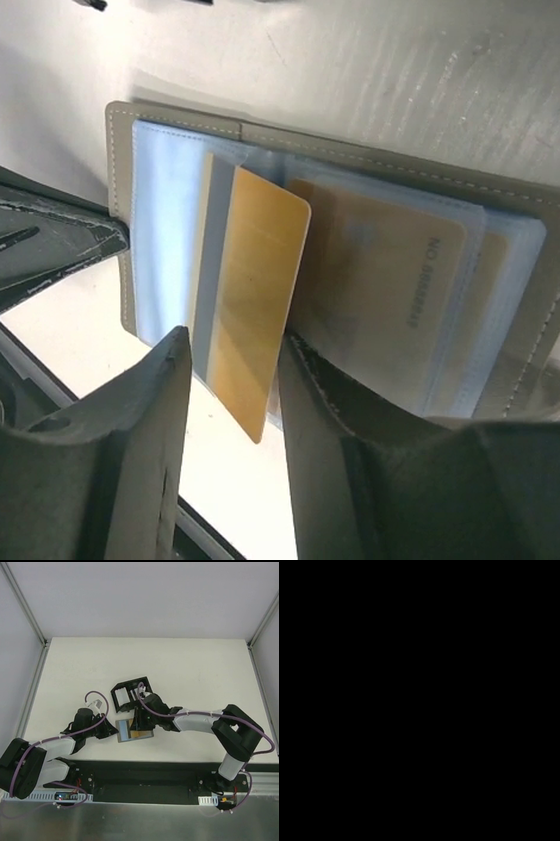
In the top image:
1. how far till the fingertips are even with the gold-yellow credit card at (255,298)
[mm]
Along the gripper's pointing direction, the gold-yellow credit card at (255,298) lies ahead of the fingertips by 7 millimeters.
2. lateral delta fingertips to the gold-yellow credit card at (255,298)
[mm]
Measured sideways from the fingers, the position of the gold-yellow credit card at (255,298) is 7 millimeters to the right.
